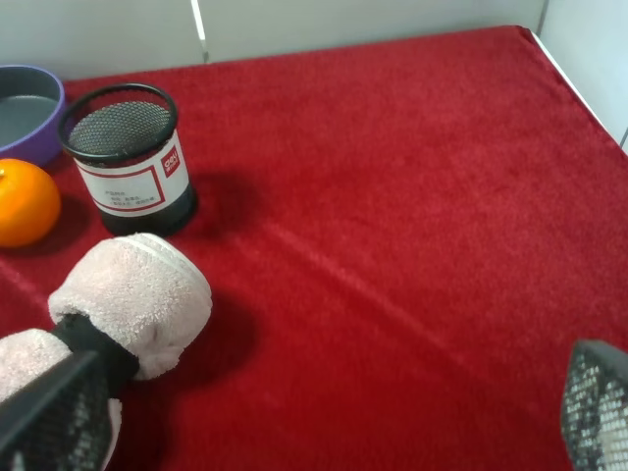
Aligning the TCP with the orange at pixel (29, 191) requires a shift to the left.
